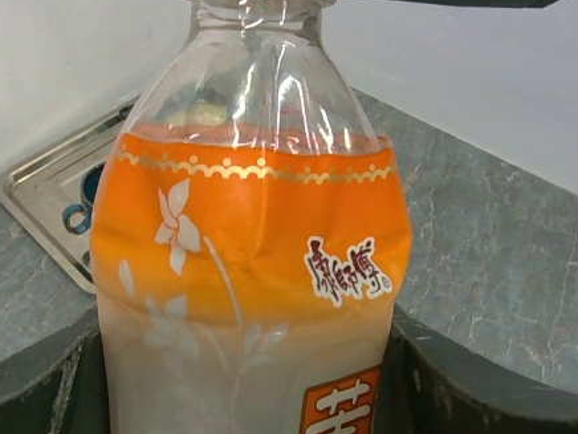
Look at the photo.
Question: If I'm looking through this camera, how far away is the surface at [542, 117], in inches? Just the number.
Answer: 27.3

Question: Find the depth of the surface at [173, 422]. [inches] Just the number.
Answer: 3.5

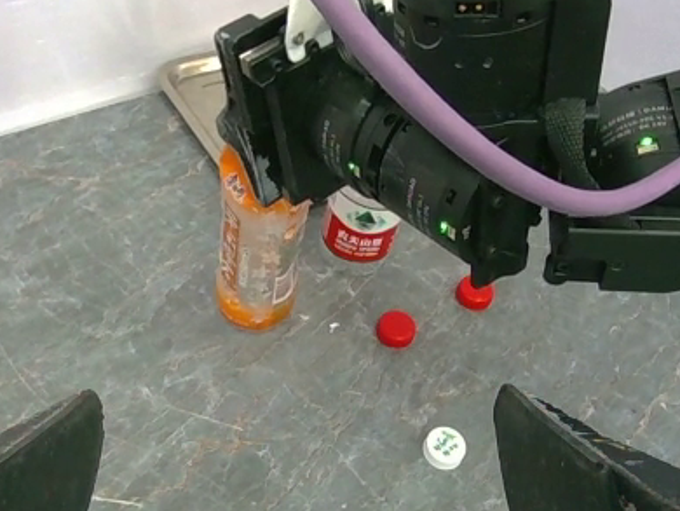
Question: If I'm looking through this camera, how far away is the surface at [375, 415], in inches? Just the number.
Answer: 20.3

Question: Find the depth of the surface at [677, 60]. [inches] Just the number.
Answer: 32.8

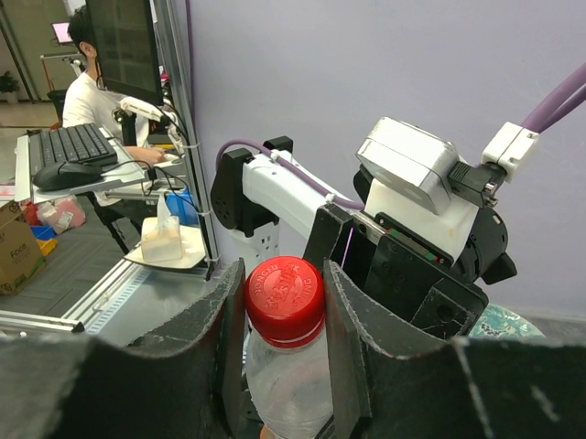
Question: If I'm looking through this camera, how far away is the surface at [132, 339], in inches? Just the number.
Answer: 30.6

Question: Find the depth of the surface at [449, 198]. [inches] Just the number.
Answer: 6.6

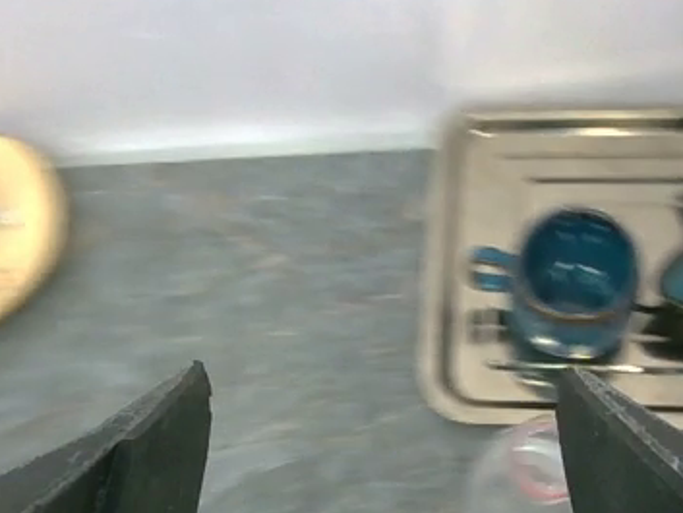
Question: If I'm looking through this camera, how far away is the surface at [415, 324], in inches? Just the number.
Answer: 20.1

Question: Find the depth of the surface at [480, 241]. [inches] Just the number.
Answer: 21.1

